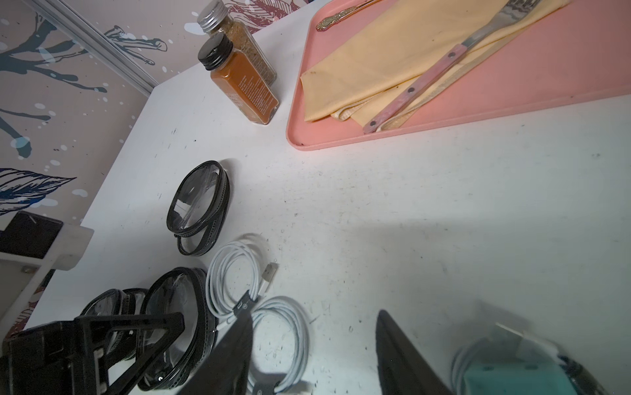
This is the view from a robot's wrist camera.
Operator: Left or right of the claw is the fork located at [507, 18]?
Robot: For alignment with the fork located at [507, 18], the direction of travel is right.
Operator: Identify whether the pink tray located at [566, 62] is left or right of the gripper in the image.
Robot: Relative to my fingers, the pink tray located at [566, 62] is on my right.
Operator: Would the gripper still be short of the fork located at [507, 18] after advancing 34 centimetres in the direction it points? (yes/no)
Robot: no
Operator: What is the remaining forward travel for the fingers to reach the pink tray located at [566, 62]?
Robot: Along the gripper's pointing direction, the pink tray located at [566, 62] lies ahead of the fingertips by 140 millimetres.
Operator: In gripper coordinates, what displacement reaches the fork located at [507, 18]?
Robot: Measured from the fingertips in the end effector's frame, the fork located at [507, 18] lies 177 millimetres to the right, 133 millimetres up and 189 millimetres forward.
